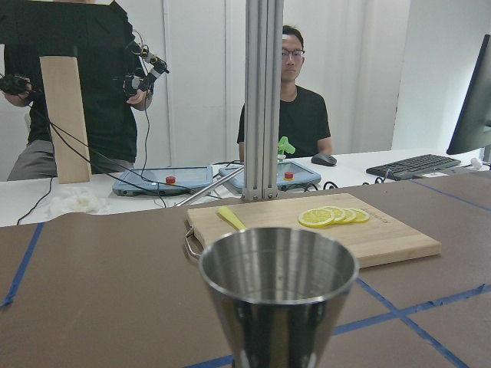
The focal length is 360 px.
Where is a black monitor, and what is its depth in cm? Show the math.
Position in the image: (471, 136)
Edges: (468, 151), (488, 35)
Apparent size = √((488 − 468)² + (151 − 35)²) = 118 px
Actual size ≈ 32.9 cm
Depth = focal length × actual size ÷ apparent size = 360 × 32.9 ÷ 118 = 100.4 cm
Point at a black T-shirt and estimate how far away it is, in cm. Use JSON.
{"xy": [304, 123], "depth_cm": 181.7}
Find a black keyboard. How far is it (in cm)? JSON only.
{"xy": [404, 169], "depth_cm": 130.5}
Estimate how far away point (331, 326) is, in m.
0.187
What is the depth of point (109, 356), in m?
0.326
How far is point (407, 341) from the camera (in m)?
0.347
